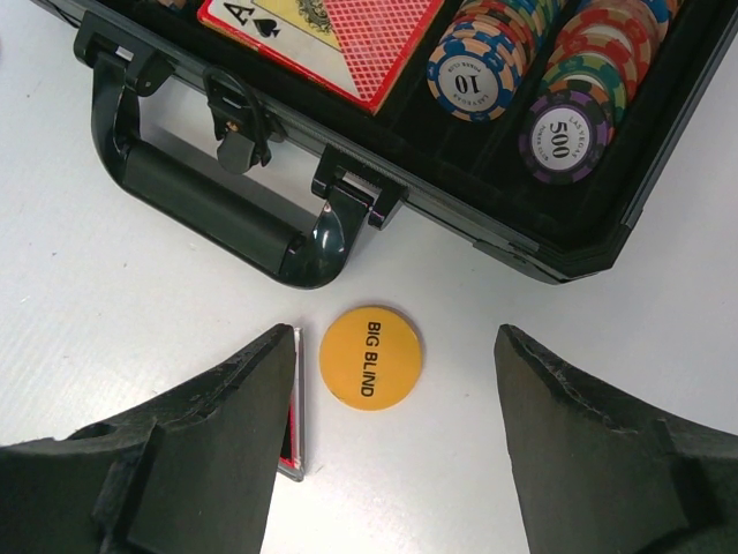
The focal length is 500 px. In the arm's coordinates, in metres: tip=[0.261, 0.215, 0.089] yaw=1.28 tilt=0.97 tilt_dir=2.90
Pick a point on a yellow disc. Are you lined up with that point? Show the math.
Yellow disc: at (370, 358)
Where the gripper would land if it went straight down: (407, 327)
Error right in the image ≈ -0.018 m
Error up in the image ≈ -0.015 m
Image right, in the arm's axes = (cos(yaw), sin(yaw)) = (cos(1.28), sin(1.28)) = (0.287, 0.958)
Image up, in the arm's axes = (-sin(yaw), cos(yaw)) = (-0.958, 0.287)
Move = error right × image right + error up × image up = -0.018 × (0.287, 0.958) + (-0.015) × (-0.958, 0.287) = (0.009, -0.022) m
Goal = tip + move = (0.261, 0.215) + (0.009, -0.022) = (0.270, 0.193) m
Distance to move = √(0.009² + (-0.022)²) = 0.024 m
Lined up (within 0.02 m)? 0.024 ≥ 0.02, so no
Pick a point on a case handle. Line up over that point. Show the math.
Case handle: at (300, 259)
Where the gripper would land if it went straight down: (407, 327)
Error right in the image ≈ -0.047 m
Error up in the image ≈ 0.030 m
Image right, in the arm's axes = (cos(yaw), sin(yaw)) = (cos(1.28), sin(1.28)) = (0.287, 0.958)
Image up, in the arm's axes = (-sin(yaw), cos(yaw)) = (-0.958, 0.287)
Move = error right × image right + error up × image up = -0.047 × (0.287, 0.958) + 0.030 × (-0.958, 0.287) = (-0.042, -0.036) m
Goal = tip + move = (0.261, 0.215) + (-0.042, -0.036) = (0.219, 0.179) m
Distance to move = √((-0.042)² + (-0.036)²) = 0.055 m
Lined up to begin with (within 0.02 m)? 0.055 ≥ 0.02, so no
